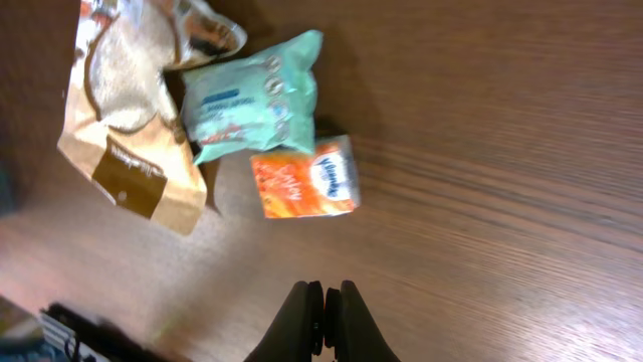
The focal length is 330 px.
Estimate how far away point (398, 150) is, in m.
0.226
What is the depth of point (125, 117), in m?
0.293
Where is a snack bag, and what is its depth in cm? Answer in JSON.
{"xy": [306, 182], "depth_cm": 23.4}
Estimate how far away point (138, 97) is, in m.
0.282
